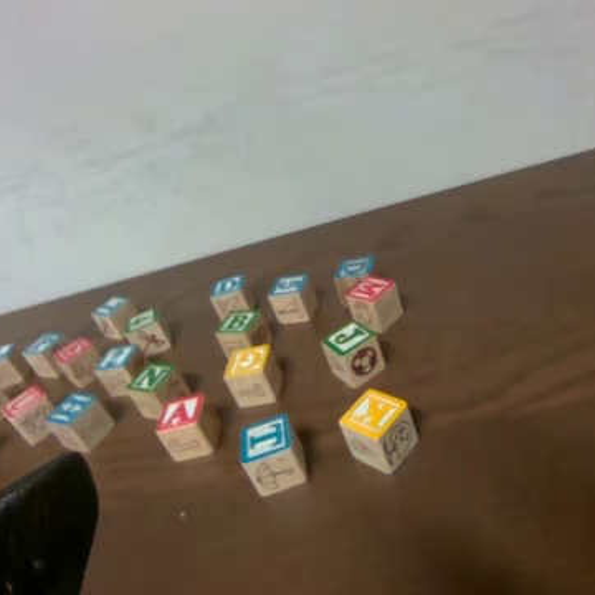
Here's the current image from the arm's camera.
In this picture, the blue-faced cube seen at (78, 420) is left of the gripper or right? left
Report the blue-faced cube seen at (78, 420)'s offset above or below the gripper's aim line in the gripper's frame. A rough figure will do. 171 mm down
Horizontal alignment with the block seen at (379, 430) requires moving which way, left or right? right
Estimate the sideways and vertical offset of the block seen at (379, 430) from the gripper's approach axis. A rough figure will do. 15 mm right, then 117 mm down
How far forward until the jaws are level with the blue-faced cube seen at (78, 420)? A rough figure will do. about 239 mm
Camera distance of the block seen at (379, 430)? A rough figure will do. about 291 mm
